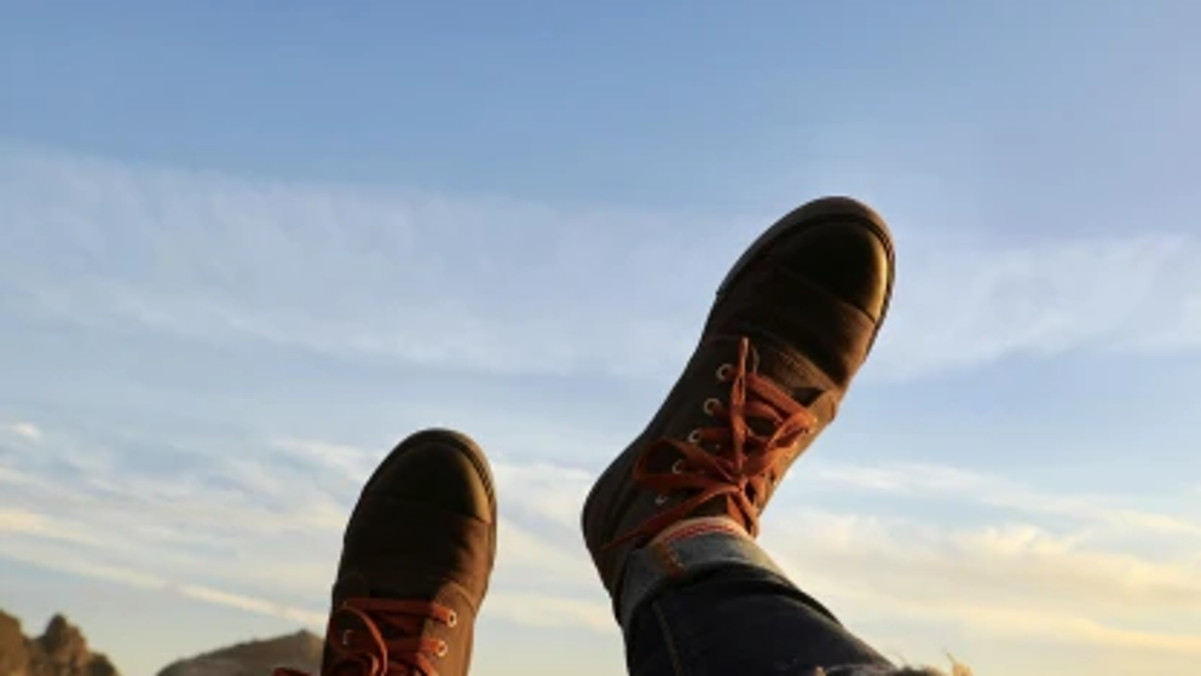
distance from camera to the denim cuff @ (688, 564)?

about 39.3 in

